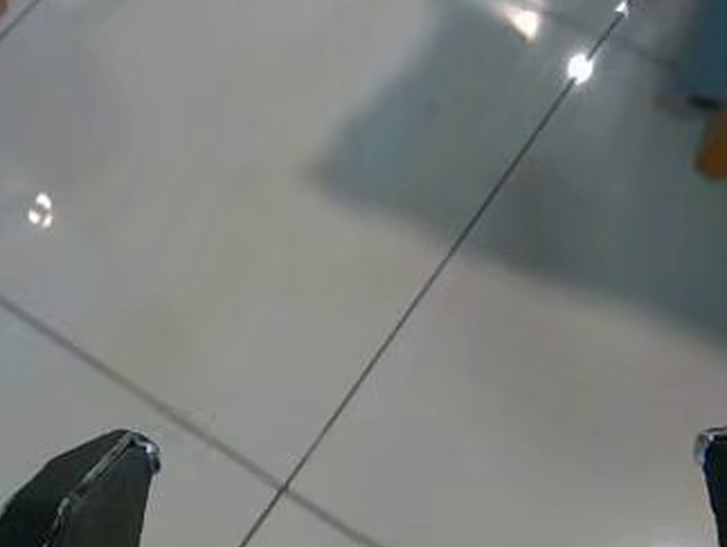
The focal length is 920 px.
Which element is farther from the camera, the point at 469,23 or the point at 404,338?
the point at 469,23

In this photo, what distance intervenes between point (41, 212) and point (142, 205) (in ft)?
0.371

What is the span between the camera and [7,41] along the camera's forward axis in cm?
114.6

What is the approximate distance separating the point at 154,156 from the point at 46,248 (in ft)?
0.506

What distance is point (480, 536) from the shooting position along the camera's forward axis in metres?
0.826

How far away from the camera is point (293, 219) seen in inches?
39.09

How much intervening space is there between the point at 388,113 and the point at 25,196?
40.8 cm

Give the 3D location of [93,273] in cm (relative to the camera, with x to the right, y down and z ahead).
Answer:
(-28.5, 0.1, 98.7)

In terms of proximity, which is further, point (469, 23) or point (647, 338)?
point (469, 23)

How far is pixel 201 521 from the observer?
33.80 inches

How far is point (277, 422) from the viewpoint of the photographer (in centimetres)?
89.5

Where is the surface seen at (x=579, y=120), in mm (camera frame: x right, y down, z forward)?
(229, -161, 1014)

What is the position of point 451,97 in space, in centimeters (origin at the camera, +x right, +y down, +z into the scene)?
(9.5, -19.0, 104.3)

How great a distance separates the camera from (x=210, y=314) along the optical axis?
95.4cm

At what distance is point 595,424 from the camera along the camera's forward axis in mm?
862

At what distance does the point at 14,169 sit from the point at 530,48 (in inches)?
23.17

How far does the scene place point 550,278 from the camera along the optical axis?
934 millimetres

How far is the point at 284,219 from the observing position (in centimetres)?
99.4

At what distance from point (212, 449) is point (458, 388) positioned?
24.3cm

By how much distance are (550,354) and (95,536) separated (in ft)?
2.742

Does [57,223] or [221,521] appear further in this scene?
[57,223]
